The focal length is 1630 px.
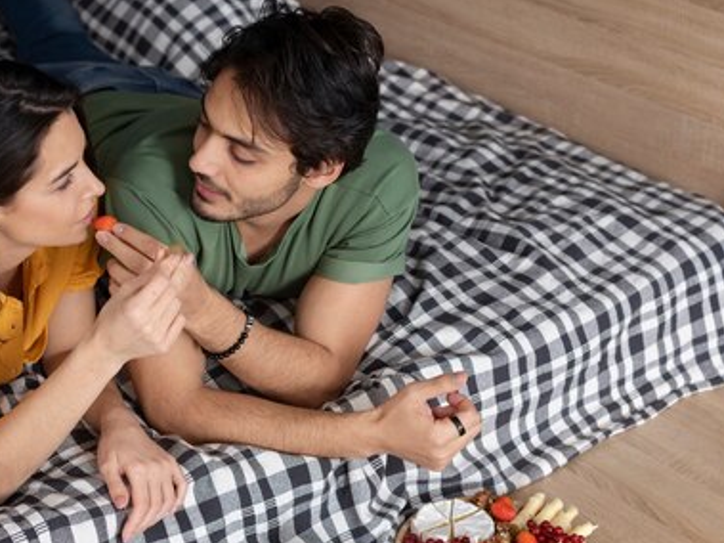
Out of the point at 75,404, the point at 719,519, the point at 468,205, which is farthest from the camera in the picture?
the point at 468,205

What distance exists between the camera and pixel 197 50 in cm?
280

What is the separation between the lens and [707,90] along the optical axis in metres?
2.46

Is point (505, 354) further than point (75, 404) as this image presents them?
Yes

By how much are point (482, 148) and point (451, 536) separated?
84 cm

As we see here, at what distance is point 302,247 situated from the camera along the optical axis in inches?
78.4

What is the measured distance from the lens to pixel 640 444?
84.5 inches

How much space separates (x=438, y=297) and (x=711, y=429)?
0.41 metres

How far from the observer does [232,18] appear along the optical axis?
2.83 metres

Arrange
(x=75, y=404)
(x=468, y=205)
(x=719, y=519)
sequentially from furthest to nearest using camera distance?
(x=468, y=205), (x=719, y=519), (x=75, y=404)

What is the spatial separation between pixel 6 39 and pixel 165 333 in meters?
1.42

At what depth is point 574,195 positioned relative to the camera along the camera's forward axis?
7.89 feet

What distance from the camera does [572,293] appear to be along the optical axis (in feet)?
7.18

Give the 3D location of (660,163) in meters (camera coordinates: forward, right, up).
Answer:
(2.57, 0.47, 0.17)

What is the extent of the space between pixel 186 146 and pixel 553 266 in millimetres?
562

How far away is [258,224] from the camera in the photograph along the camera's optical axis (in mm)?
1965

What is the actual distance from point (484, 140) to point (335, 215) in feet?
2.17

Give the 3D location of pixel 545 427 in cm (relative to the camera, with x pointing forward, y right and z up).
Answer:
(212, 24, -20)

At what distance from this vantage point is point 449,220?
92.0 inches

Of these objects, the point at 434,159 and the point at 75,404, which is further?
the point at 434,159

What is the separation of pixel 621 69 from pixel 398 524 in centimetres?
98

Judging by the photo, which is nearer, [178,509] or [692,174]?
[178,509]

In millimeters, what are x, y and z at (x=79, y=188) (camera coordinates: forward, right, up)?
(1744, -303, 89)
